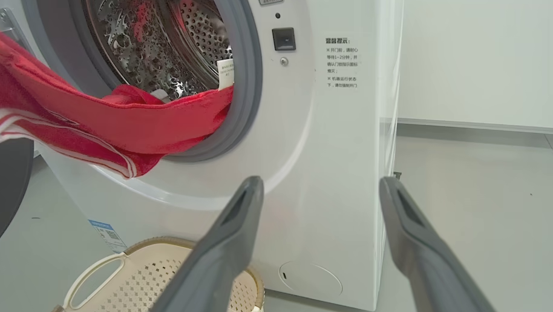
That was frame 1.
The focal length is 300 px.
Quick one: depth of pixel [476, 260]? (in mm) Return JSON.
{"estimate_mm": 533}

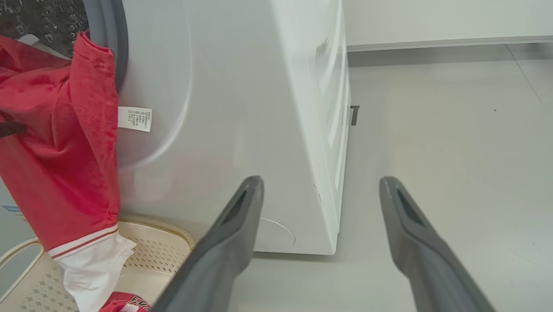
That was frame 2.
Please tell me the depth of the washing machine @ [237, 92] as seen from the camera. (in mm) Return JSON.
{"estimate_mm": 273}

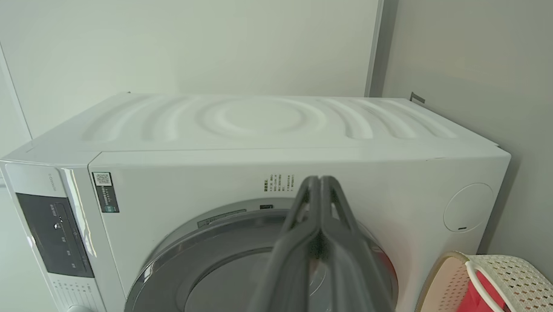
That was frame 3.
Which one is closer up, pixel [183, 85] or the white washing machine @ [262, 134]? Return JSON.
{"estimate": "white washing machine @ [262, 134]"}

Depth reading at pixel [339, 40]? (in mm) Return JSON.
{"estimate_mm": 943}

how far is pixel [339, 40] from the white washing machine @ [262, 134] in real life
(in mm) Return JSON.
{"estimate_mm": 548}

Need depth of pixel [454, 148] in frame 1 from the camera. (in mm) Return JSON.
{"estimate_mm": 864}

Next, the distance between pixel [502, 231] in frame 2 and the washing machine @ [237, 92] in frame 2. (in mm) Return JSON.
{"estimate_mm": 459}

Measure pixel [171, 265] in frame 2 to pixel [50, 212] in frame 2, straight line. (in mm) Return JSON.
{"estimate_mm": 170}

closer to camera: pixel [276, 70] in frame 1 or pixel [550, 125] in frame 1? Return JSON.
{"estimate": "pixel [276, 70] in frame 1"}

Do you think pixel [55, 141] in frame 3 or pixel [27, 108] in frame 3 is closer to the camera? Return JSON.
{"estimate": "pixel [55, 141] in frame 3"}

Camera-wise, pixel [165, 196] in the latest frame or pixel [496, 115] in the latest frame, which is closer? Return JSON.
{"estimate": "pixel [165, 196] in the latest frame"}

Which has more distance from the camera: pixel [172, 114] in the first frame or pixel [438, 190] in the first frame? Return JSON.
{"estimate": "pixel [438, 190] in the first frame"}

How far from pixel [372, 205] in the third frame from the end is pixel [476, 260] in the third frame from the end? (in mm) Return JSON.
{"estimate_mm": 372}

